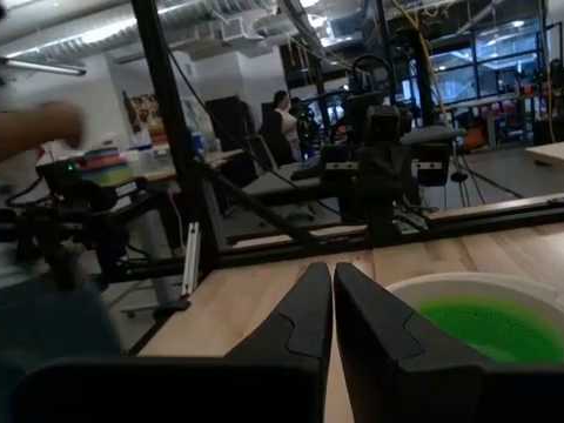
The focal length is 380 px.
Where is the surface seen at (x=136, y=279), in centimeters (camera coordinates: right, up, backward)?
(-32.3, -15.1, -85.6)

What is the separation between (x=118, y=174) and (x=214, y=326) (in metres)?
1.946

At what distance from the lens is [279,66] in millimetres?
4906

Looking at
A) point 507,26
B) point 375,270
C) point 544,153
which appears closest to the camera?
point 375,270

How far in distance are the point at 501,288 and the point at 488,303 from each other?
17 millimetres

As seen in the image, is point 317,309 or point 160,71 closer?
point 317,309

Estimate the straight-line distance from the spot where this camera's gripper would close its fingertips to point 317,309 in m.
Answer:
0.033

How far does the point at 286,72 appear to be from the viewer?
4.871 m

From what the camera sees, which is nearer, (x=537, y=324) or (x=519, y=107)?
(x=537, y=324)

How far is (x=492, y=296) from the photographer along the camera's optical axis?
31.8 centimetres

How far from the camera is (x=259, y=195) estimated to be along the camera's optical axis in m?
1.263

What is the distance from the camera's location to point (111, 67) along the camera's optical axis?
4.640m

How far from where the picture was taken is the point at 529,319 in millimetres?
290

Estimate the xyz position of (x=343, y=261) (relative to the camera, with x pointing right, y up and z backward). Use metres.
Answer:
(0.116, -0.094, -0.714)

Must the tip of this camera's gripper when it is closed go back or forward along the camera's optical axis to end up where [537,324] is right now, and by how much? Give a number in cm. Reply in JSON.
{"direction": "forward", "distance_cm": 17.4}

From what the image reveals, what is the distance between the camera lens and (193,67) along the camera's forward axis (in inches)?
193.67

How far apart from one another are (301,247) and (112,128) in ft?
14.786

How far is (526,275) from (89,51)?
5191 millimetres

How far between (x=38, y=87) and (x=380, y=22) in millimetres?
4618

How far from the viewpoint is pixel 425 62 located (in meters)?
1.384

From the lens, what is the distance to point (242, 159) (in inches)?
145.13

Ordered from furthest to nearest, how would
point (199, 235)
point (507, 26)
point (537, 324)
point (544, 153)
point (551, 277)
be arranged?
point (507, 26), point (544, 153), point (199, 235), point (551, 277), point (537, 324)

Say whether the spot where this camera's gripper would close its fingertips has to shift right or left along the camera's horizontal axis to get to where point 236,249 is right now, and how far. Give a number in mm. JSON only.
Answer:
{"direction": "left", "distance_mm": 113}

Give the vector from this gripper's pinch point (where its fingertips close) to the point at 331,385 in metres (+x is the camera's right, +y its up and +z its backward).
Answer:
(0.038, -0.159, -0.278)

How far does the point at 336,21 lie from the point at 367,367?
15.152 feet

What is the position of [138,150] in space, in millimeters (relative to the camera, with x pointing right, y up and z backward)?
(-926, 389, -2480)

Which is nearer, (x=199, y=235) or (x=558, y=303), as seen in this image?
(x=558, y=303)
